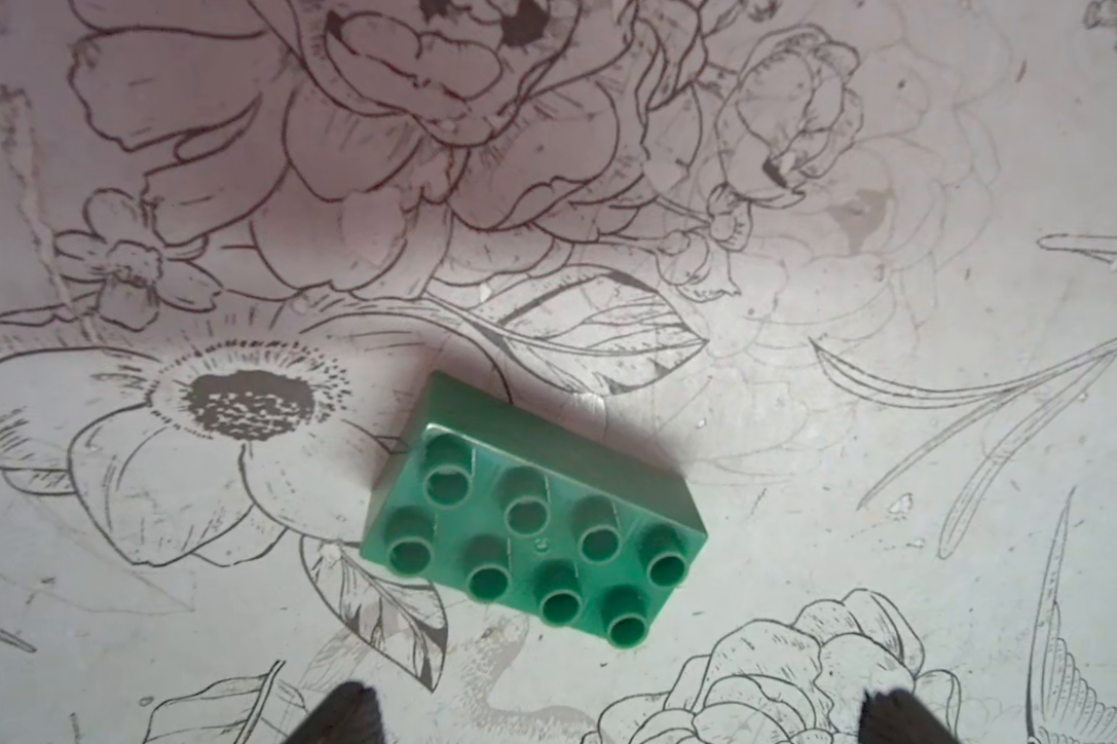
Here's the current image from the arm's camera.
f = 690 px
[request] What is the maximum extent of the green brick (cm)?
[reply] ~6.2 centimetres.
[request] Tell me the distance from the viewpoint to the green brick. Use cm.
[reply] ~13.4 centimetres.
